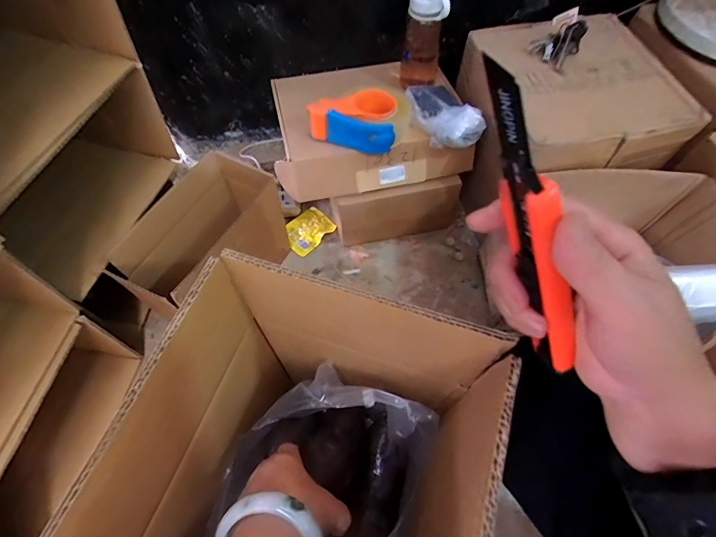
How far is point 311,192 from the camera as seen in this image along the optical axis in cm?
73.5

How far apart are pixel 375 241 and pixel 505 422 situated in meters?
0.685

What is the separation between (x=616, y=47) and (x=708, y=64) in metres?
0.151

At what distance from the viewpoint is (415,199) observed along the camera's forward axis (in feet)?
2.486

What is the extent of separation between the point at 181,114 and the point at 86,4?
0.346m

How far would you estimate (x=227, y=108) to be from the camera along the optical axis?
0.870 metres

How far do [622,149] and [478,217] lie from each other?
2.005 feet

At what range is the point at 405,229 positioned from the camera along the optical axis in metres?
0.860

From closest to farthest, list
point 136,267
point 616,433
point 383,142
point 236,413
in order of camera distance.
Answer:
point 616,433, point 236,413, point 136,267, point 383,142

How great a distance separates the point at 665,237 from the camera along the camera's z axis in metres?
0.715

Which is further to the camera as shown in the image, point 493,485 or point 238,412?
point 238,412

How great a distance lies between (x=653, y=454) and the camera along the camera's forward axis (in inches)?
8.61

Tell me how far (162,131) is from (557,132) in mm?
658

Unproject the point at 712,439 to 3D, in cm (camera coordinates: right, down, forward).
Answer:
(18.0, 8.6, 19.7)

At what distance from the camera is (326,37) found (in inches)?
31.24

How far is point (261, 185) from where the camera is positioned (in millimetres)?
704

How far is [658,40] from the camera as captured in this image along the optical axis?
0.707 meters

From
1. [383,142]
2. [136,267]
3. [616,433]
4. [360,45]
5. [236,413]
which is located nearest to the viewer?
[616,433]

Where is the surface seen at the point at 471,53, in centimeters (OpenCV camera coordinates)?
(22.1, -42.0, 75.9)

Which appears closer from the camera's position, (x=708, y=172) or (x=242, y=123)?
(x=708, y=172)

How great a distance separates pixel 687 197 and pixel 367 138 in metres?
0.556

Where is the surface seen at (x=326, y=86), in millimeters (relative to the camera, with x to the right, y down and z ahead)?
(-62, -357, 763)

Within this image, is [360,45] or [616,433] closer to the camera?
[616,433]
